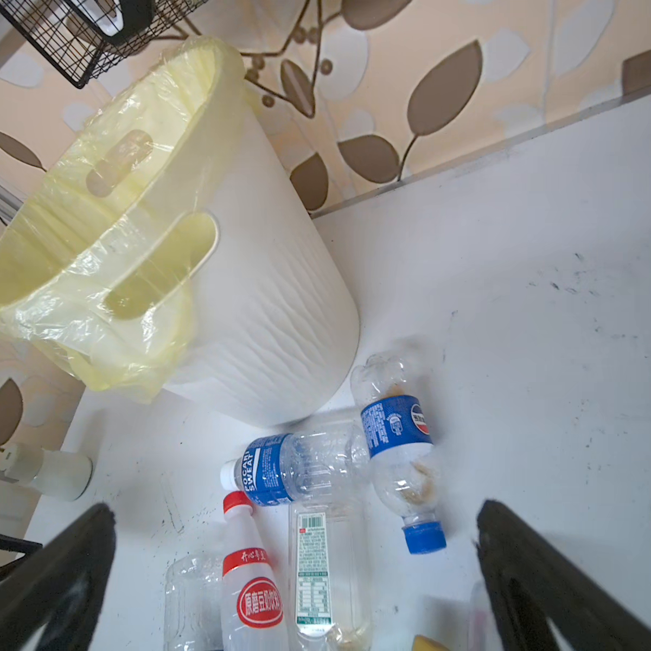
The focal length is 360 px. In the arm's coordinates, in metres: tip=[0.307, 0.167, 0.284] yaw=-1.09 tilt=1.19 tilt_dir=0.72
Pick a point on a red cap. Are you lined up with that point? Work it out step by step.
Red cap: at (235, 500)
Where the gripper would land, going straight down: (477, 592)
Error right in the picture ≈ -0.218 m
Error up in the picture ≈ 0.078 m
Picture right, in the arm's axes = (cos(yaw), sin(yaw)) = (cos(-1.09), sin(-1.09)) = (0.462, -0.887)
Picture up, in the arm's axes = (-sin(yaw), cos(yaw)) = (0.887, 0.462)
Move = error right × picture right + error up × picture up = -0.218 × (0.462, -0.887) + 0.078 × (0.887, 0.462) = (-0.032, 0.229) m
Target = tip + move = (0.307, 0.167) + (-0.032, 0.229) = (0.275, 0.396) m
Distance to move = √((-0.032)² + 0.229²) = 0.231 m
Lined up (within 0.02 m)? 0.231 ≥ 0.02, so no
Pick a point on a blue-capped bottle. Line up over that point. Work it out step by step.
Blue-capped bottle: at (405, 466)
Where the gripper would land, going straight down: (477, 592)
Error right in the picture ≈ -0.025 m
Error up in the picture ≈ 0.079 m
Picture right, in the arm's axes = (cos(yaw), sin(yaw)) = (cos(-1.09), sin(-1.09)) = (0.462, -0.887)
Picture up, in the arm's axes = (-sin(yaw), cos(yaw)) = (0.887, 0.462)
Move = error right × picture right + error up × picture up = -0.025 × (0.462, -0.887) + 0.079 × (0.887, 0.462) = (0.059, 0.059) m
Target = tip + move = (0.307, 0.167) + (0.059, 0.059) = (0.366, 0.226) m
Distance to move = √(0.059² + 0.059²) = 0.083 m
Lined up before the move (within 0.02 m)? 0.083 ≥ 0.02, so no
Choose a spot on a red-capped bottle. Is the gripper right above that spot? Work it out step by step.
Red-capped bottle: at (253, 602)
Where the gripper would land, going straight down: (477, 592)
Error right in the picture ≈ -0.174 m
Error up in the picture ≈ -0.007 m
Picture right, in the arm's axes = (cos(yaw), sin(yaw)) = (cos(-1.09), sin(-1.09)) = (0.462, -0.887)
Picture up, in the arm's axes = (-sin(yaw), cos(yaw)) = (0.887, 0.462)
Move = error right × picture right + error up × picture up = -0.174 × (0.462, -0.887) + (-0.007) × (0.887, 0.462) = (-0.087, 0.151) m
Target = tip + move = (0.307, 0.167) + (-0.087, 0.151) = (0.220, 0.318) m
Distance to move = √((-0.087)² + 0.151²) = 0.174 m
Lined up (within 0.02 m)? 0.174 ≥ 0.02, so no
